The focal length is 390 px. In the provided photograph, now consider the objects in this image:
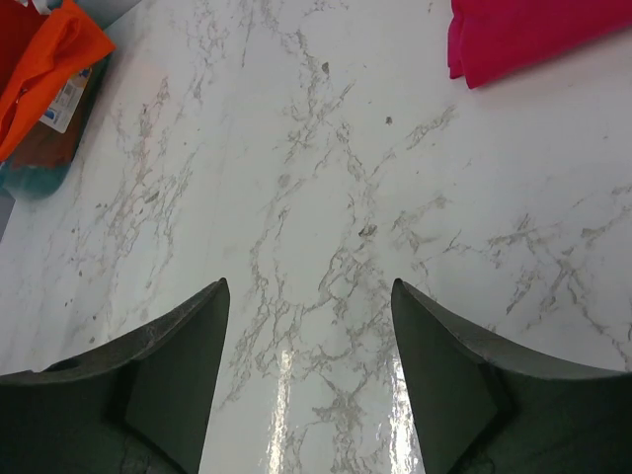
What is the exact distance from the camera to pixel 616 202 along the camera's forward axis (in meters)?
0.183

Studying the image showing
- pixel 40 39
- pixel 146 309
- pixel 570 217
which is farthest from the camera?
pixel 40 39

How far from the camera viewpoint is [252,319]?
0.293 metres

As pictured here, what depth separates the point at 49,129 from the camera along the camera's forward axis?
1.890 feet

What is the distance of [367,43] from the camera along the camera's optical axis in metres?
0.312

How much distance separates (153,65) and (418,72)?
426mm

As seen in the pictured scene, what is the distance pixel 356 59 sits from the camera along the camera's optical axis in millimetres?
314

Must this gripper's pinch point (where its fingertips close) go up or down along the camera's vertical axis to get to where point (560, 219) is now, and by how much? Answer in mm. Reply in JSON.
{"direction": "up", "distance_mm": 30}

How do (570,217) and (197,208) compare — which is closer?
(570,217)

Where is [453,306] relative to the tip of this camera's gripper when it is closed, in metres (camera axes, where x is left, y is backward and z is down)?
(-0.079, -0.063, 0.017)

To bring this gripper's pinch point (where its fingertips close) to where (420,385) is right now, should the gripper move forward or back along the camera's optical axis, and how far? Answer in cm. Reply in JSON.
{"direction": "back", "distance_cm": 3.5}

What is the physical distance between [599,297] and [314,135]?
22.1cm

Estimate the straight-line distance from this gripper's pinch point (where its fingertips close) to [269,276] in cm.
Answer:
15.1

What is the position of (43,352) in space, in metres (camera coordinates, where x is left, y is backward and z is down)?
(0.334, -0.472, 0.141)

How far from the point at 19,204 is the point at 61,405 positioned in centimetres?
83.2

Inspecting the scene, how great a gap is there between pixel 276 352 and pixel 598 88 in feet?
0.815

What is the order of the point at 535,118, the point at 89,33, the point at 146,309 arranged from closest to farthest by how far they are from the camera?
the point at 535,118, the point at 146,309, the point at 89,33

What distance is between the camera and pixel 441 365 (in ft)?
0.307

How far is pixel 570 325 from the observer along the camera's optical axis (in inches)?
7.06

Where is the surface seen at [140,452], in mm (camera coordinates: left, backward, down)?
(34, -75, 42)

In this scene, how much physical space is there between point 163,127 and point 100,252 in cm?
17.0

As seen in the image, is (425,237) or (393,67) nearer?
(425,237)

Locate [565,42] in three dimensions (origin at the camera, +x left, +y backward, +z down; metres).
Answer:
(-0.134, -0.204, -0.104)

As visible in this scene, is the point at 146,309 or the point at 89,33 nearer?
the point at 146,309

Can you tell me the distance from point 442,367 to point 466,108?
0.657 ft

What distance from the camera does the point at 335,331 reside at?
0.250 meters

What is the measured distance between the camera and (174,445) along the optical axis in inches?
3.64
